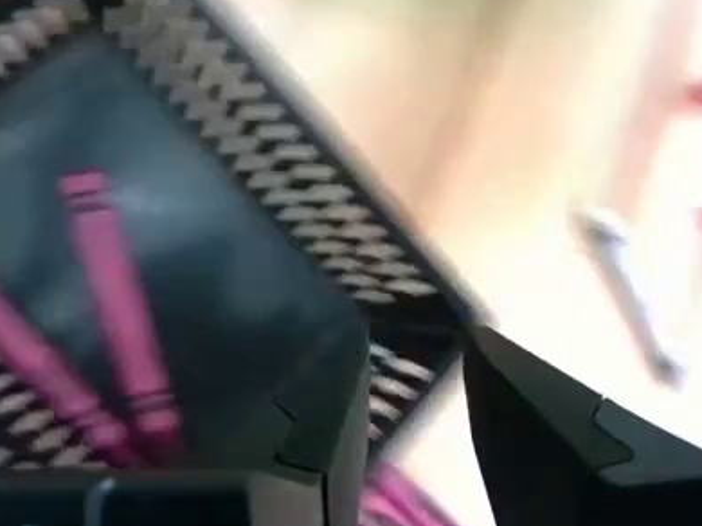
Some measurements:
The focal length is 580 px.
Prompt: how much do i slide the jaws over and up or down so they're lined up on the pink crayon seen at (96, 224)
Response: Left 9.2 centimetres, then up 0.2 centimetres

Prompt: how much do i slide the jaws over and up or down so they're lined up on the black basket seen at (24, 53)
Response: Left 10.7 centimetres, then up 5.0 centimetres

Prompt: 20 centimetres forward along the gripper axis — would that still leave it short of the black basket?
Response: No

